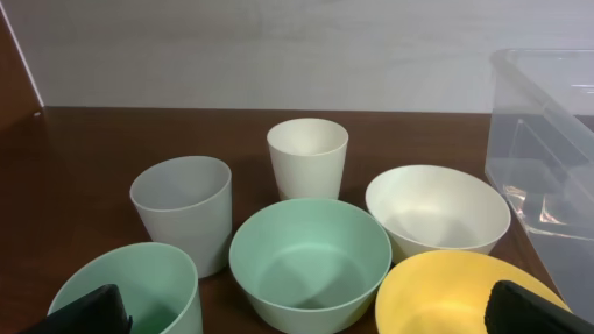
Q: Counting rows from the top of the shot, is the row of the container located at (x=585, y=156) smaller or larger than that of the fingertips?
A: smaller
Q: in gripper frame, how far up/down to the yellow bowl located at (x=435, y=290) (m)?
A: 0.130 down
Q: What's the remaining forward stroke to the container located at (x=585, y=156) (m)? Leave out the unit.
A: 0.142
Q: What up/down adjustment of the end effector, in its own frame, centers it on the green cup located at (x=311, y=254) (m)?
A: 0.141 down
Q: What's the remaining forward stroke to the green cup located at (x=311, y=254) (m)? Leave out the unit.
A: 0.195
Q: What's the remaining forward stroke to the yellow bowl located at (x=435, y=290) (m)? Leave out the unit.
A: 0.140
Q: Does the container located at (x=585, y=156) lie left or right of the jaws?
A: right
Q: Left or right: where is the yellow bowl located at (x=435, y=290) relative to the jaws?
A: right
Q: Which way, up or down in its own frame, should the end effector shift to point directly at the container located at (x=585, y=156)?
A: down
